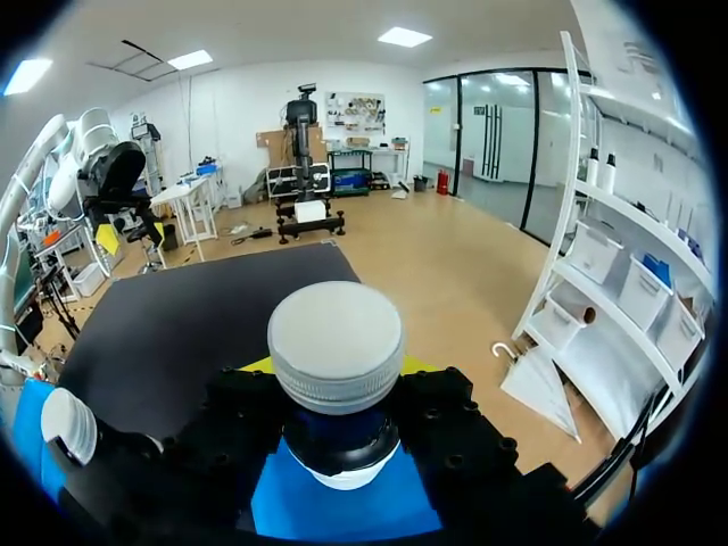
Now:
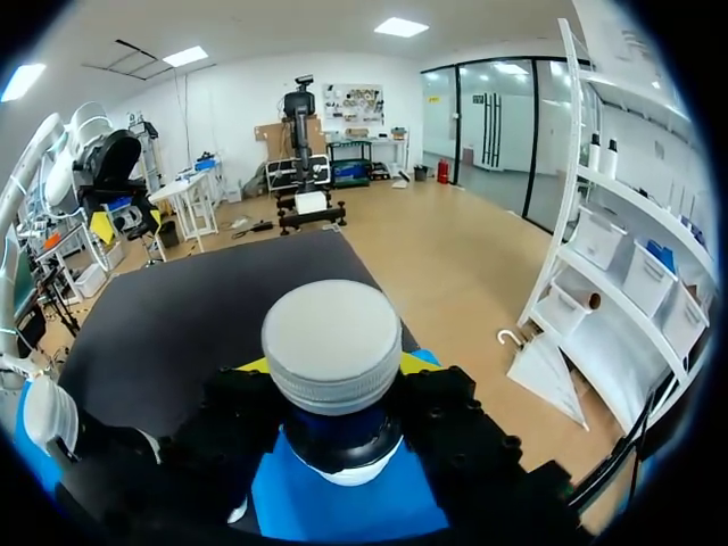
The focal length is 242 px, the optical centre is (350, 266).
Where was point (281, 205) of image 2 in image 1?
[281, 212]
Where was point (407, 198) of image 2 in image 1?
[407, 208]
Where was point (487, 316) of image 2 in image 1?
[483, 328]
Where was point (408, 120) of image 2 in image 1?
[410, 130]
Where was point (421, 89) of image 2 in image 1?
[423, 99]
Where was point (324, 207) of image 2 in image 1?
[323, 216]
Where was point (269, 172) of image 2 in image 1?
[269, 179]
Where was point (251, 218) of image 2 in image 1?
[251, 225]
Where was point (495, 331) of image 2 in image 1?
[490, 344]
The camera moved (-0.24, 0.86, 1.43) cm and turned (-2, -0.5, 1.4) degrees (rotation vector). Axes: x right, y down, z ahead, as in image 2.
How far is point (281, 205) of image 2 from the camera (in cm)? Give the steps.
Match in image 1: (281, 212)
Lens distortion: small
Corrected for the turn = (281, 212) rotated by (2, 0.5, -1.4) degrees = (281, 205)
Shift in x = 281 - 281 = 0 px, too small to triangulate
Depth ~ 268.1 cm
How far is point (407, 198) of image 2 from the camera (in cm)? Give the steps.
Match in image 1: (407, 208)
Lens distortion: small
Corrected for the turn = (407, 208) rotated by (2, 0.5, -1.4) degrees = (408, 197)
Shift in x = 408 - 407 = 1 px, too small to triangulate
Depth ~ 311.1 cm
